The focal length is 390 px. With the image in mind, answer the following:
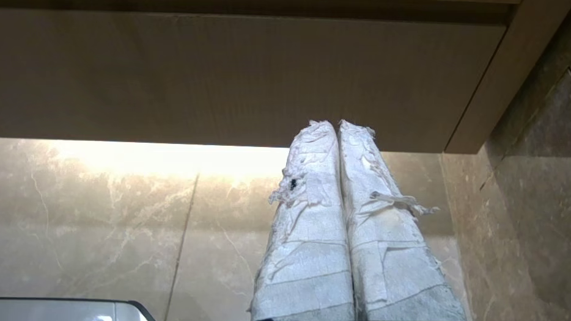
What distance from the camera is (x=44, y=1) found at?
1.596 ft

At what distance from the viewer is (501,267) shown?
0.623m

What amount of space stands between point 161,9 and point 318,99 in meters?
0.252

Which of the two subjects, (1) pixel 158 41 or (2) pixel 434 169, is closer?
(1) pixel 158 41

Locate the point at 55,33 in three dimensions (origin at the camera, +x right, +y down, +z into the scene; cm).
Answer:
(-30.4, -16.8, 52.4)

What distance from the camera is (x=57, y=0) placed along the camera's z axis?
19.12 inches

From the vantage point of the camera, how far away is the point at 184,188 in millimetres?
898

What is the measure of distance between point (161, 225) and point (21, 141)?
0.446 meters

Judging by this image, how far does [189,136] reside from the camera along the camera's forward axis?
2.257 ft

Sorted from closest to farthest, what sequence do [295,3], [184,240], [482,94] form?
[295,3] < [482,94] < [184,240]

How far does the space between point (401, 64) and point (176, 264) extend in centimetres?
57.4

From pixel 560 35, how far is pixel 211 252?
70.0 cm

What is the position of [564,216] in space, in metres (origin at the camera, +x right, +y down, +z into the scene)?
(0.352, 0.071, 0.476)

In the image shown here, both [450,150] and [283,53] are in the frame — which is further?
[450,150]

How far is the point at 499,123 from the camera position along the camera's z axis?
63.6cm

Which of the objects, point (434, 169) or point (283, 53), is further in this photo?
point (434, 169)

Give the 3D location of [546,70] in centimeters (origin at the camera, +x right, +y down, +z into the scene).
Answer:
(36.0, -12.4, 51.9)

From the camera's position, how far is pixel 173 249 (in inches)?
32.04

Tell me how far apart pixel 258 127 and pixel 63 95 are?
0.308 meters

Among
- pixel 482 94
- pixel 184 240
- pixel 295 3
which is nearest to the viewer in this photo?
pixel 295 3

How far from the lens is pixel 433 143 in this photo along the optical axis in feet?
2.193

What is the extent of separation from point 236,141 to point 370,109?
24.0cm

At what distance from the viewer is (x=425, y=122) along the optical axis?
630 millimetres
